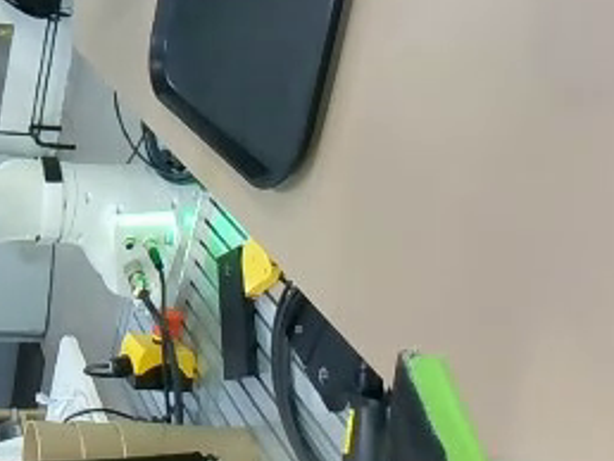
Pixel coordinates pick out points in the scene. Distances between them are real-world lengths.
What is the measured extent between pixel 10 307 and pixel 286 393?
4277mm

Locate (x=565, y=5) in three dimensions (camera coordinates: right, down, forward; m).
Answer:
(0.126, -0.103, 0.391)

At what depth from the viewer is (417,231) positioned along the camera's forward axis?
49.0 cm

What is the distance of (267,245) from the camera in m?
0.64

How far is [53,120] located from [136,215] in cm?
364.4

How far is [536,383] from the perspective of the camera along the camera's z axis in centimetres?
40.3

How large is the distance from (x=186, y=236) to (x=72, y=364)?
0.43 metres

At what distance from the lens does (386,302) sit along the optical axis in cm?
51.0

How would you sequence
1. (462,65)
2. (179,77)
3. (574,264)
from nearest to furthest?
(574,264), (462,65), (179,77)

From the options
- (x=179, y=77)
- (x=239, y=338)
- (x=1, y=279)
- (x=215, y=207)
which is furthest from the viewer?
(x=1, y=279)

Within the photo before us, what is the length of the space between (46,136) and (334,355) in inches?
159.08

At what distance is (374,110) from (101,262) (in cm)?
69.5

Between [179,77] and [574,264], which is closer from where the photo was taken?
[574,264]

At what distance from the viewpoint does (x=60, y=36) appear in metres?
4.35

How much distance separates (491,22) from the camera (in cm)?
43.7

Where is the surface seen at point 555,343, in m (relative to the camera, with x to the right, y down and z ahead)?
(0.117, 0.054, 0.394)

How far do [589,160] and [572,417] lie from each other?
115 millimetres

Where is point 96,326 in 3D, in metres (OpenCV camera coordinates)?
(-0.990, 0.470, 4.022)

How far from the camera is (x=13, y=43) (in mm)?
4253

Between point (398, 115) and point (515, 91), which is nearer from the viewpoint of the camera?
point (515, 91)

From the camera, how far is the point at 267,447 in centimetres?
92.9

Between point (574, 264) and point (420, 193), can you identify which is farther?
point (420, 193)

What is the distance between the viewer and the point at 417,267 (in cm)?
48.7
